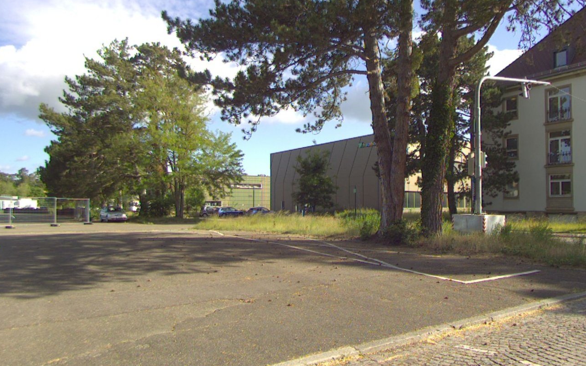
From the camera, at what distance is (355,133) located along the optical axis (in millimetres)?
58601

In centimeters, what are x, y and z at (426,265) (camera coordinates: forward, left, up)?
(998, -297, -178)

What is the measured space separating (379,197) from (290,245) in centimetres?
442

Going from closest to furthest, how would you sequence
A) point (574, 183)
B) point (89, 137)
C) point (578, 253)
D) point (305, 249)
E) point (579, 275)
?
point (579, 275) → point (578, 253) → point (305, 249) → point (574, 183) → point (89, 137)

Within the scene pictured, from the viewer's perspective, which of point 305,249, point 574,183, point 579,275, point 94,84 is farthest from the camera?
point 94,84

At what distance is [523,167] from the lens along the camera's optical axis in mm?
39974

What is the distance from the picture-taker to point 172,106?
39.9 meters

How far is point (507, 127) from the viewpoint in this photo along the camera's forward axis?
37.4 meters

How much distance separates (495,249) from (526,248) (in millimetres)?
727

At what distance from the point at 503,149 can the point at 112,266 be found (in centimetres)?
3792

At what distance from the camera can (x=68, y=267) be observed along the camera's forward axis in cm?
898

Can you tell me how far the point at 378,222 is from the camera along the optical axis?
627 inches

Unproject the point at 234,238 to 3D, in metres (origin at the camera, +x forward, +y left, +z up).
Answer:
(14.86, 1.95, -1.76)

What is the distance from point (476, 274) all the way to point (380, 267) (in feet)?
6.22

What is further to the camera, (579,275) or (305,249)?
(305,249)

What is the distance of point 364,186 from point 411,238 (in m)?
43.4

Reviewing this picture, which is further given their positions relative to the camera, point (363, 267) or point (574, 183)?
point (574, 183)

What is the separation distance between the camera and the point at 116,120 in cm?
4292

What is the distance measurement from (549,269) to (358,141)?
4930cm

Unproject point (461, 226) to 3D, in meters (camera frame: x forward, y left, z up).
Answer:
(15.91, -5.97, -1.49)

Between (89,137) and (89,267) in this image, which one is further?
(89,137)

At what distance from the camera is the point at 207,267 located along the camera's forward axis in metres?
9.30

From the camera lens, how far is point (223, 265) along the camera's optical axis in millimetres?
9664
